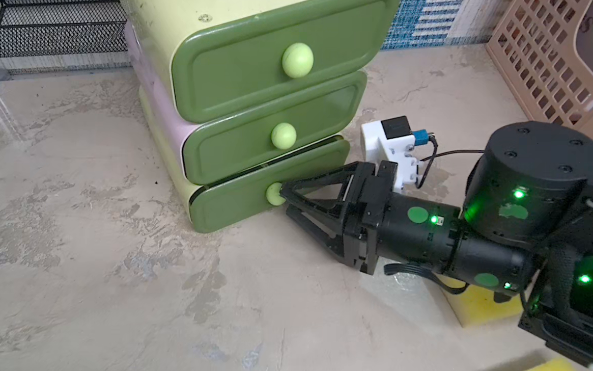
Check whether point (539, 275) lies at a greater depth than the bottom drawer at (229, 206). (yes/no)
no
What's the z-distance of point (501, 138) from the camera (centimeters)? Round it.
26cm
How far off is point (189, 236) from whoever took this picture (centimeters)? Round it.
38cm
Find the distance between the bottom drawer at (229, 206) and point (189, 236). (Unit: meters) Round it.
0.06m
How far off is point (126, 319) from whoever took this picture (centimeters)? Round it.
31cm
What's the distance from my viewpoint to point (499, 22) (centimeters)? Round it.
68cm
